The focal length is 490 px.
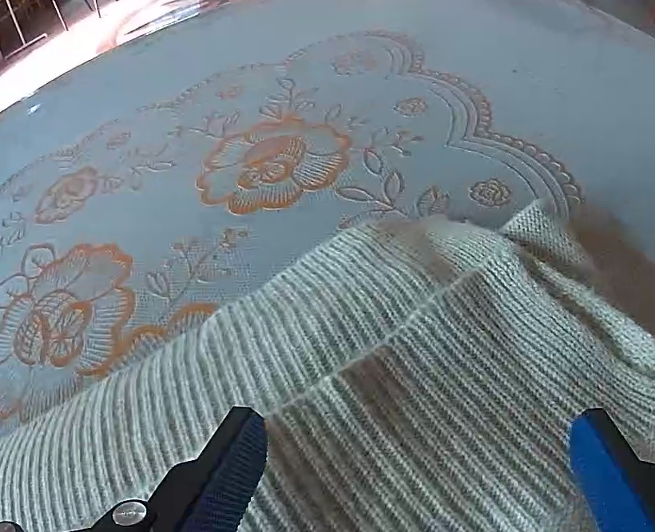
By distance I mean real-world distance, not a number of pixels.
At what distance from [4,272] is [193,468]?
0.280 m

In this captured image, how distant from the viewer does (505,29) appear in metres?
0.361

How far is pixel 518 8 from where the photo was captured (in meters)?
0.392

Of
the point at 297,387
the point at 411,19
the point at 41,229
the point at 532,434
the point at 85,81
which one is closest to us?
the point at 532,434

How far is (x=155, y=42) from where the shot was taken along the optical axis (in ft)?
1.610

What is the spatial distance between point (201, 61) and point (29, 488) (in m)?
0.380

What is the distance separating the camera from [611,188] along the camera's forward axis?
223mm

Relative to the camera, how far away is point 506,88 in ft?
0.977

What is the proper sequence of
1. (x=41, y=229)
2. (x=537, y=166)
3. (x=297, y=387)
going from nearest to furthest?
(x=297, y=387)
(x=537, y=166)
(x=41, y=229)

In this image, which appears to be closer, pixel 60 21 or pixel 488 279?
pixel 488 279

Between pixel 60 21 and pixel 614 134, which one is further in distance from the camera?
pixel 60 21

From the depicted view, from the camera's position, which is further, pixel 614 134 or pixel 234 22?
pixel 234 22

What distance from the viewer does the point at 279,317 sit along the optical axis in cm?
17.4

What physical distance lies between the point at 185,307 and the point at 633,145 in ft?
0.858

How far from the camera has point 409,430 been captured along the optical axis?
0.442 feet

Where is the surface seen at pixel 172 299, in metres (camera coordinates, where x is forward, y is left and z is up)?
(0.234, 0.077, -0.016)

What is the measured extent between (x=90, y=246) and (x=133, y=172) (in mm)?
67

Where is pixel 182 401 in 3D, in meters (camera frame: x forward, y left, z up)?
(0.160, 0.051, -0.045)

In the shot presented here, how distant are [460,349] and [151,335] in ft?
0.483

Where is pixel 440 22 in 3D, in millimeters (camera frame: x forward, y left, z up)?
(384, -91, 213)

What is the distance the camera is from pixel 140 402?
0.166 m

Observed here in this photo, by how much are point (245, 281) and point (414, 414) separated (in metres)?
0.119

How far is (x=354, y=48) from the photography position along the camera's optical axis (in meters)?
0.373
